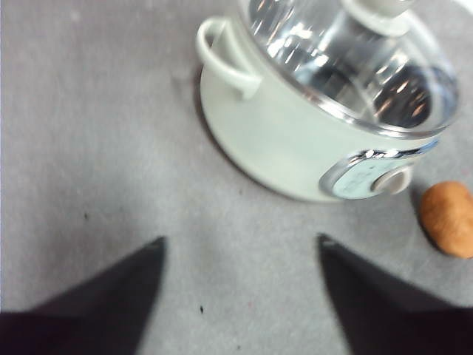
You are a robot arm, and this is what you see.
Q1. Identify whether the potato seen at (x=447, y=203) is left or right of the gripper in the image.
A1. Right, no doubt.

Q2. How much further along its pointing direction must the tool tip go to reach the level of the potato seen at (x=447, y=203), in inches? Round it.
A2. 9 in along the approach axis.

